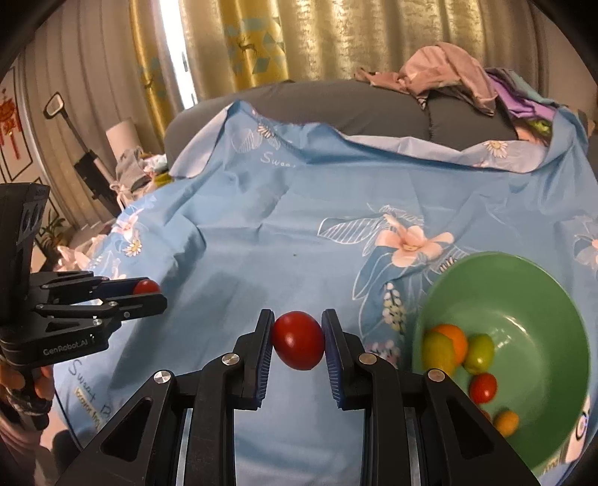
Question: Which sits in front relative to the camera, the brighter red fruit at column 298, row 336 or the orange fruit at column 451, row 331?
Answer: brighter red fruit

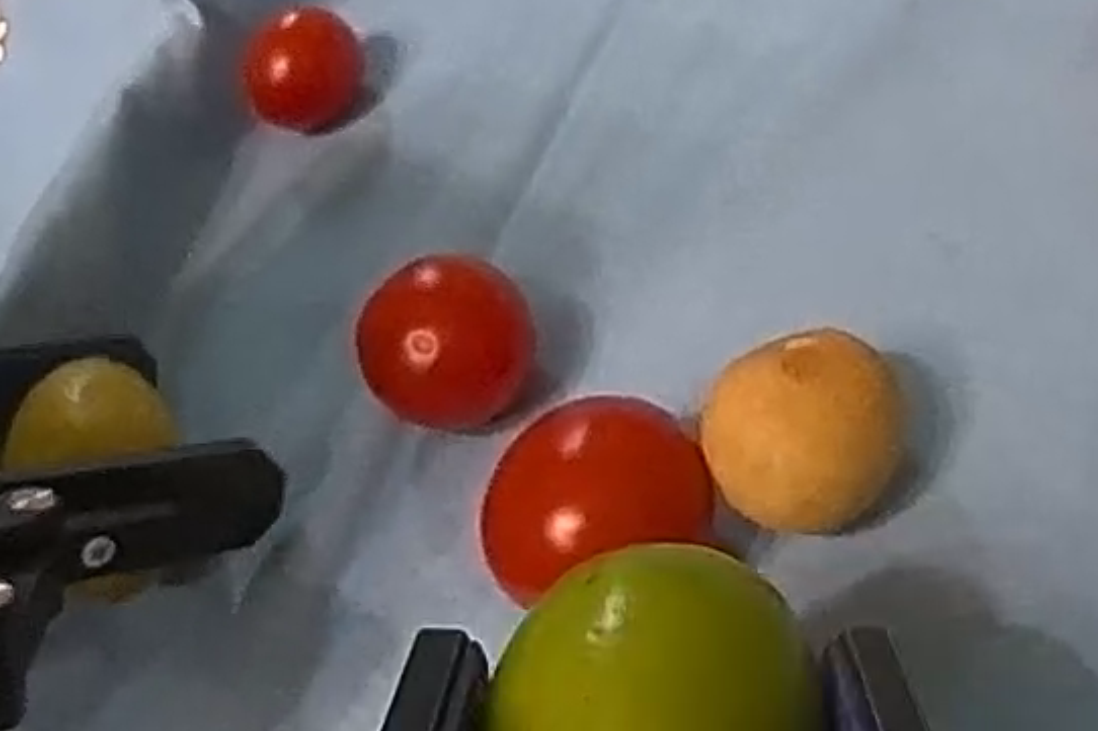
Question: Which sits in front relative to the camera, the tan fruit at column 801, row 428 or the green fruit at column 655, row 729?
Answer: green fruit

